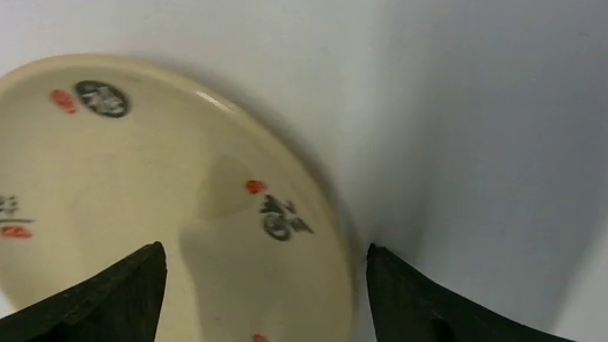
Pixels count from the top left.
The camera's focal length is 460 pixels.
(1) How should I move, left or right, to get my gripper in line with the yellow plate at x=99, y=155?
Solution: Left, judging by the image.
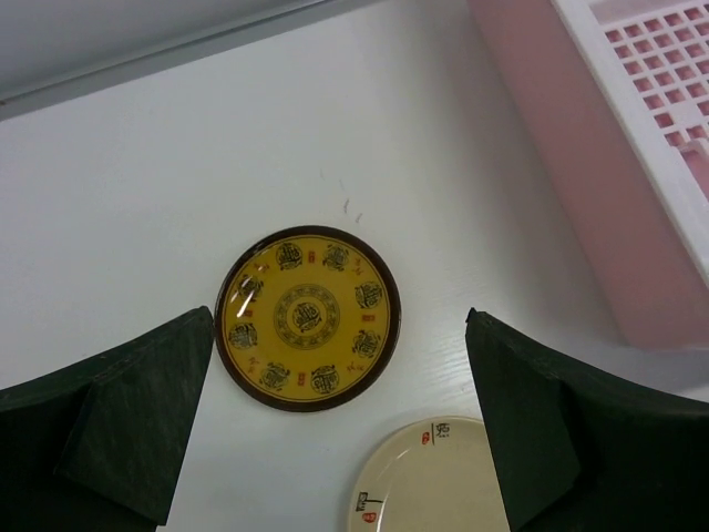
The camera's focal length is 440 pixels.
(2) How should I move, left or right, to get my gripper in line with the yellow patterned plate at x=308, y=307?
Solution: Left, judging by the image.
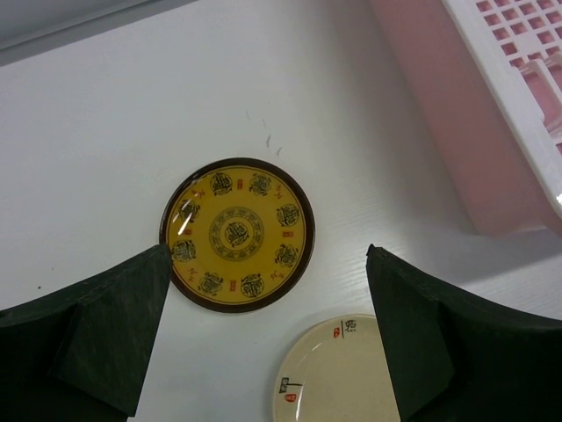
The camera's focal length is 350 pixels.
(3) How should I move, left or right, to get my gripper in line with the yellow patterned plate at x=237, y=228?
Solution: Left, judging by the image.
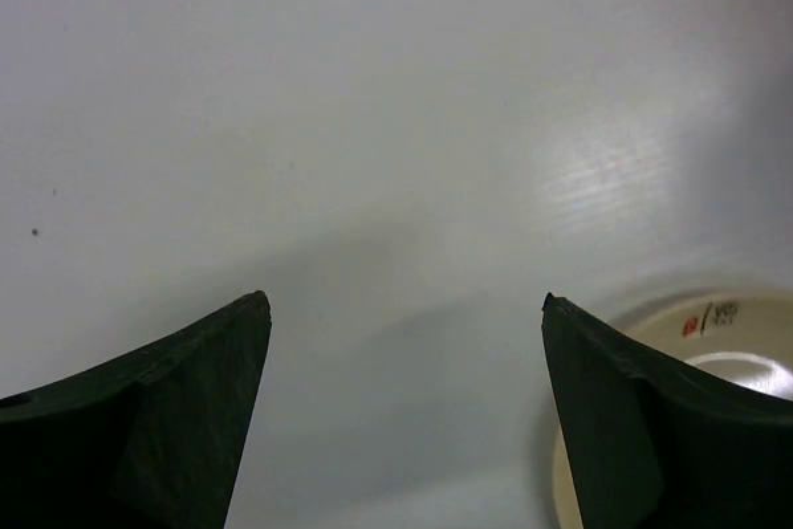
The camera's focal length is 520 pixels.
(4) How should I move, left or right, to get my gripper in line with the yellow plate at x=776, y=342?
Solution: Right, judging by the image.
